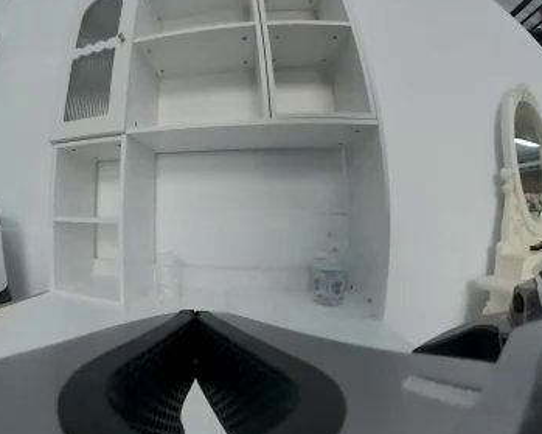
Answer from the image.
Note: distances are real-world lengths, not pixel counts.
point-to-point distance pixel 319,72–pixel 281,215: 54.9 cm
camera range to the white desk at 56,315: 40.6 cm
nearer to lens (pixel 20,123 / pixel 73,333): pixel 73,333
